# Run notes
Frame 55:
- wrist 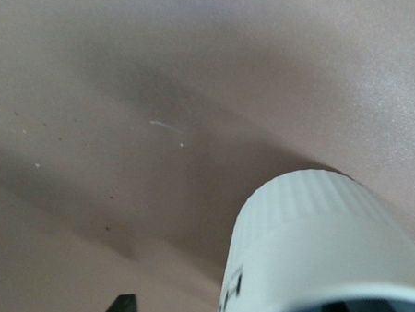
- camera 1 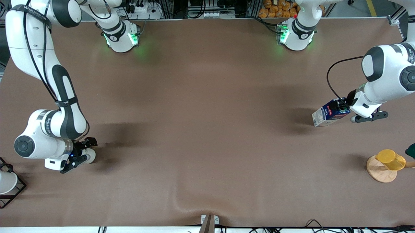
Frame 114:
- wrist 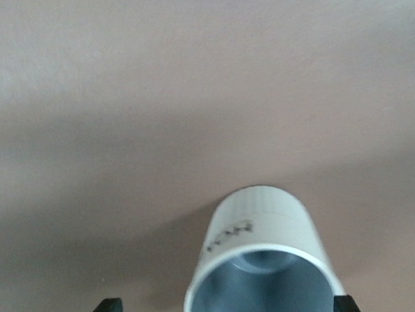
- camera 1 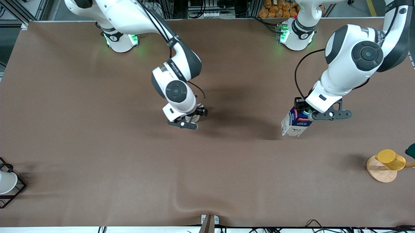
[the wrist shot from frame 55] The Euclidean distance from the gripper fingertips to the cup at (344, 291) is three inches.
